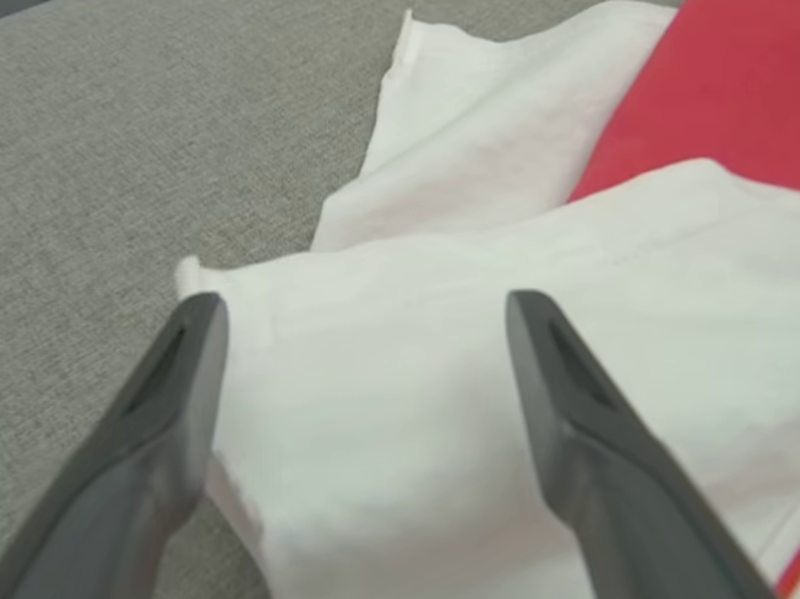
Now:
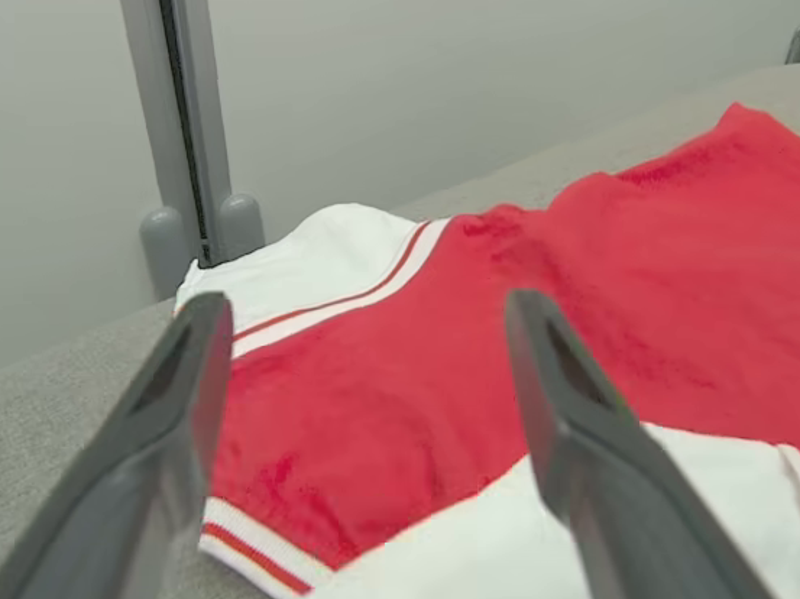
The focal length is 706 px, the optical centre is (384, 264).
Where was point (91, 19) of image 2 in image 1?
out of view
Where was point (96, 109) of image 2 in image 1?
out of view
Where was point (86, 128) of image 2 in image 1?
out of view
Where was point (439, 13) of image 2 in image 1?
out of view
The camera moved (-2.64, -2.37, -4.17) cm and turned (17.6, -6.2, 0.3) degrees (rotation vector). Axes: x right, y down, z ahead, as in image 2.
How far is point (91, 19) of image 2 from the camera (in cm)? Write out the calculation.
In image 1: out of view, so can't triangulate
Estimated depth ≈ 50.0 cm
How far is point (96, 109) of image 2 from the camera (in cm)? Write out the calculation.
In image 1: out of view, so can't triangulate
Estimated depth ≈ 53.1 cm
